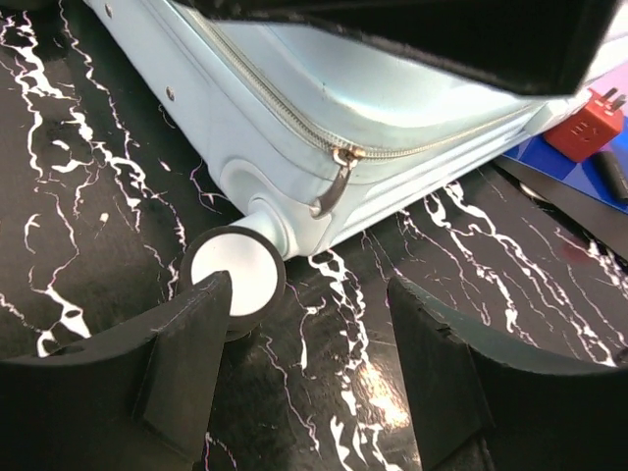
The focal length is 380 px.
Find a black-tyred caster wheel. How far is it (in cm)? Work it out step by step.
Location: (236, 249)
Opposite edges: (197, 238), (269, 313)
Apparent span = √((269 − 197)² + (313 − 238)²) = 104 px
Actual span ≈ 5.3 cm
Depth = focal length × actual span ÷ apparent span = 380 × 5.3 ÷ 104 = 19.4 cm
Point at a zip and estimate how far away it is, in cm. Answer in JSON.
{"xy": [347, 154], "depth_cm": 16.0}
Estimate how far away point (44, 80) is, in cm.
28.9
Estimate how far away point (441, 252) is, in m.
0.321
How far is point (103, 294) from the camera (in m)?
0.218
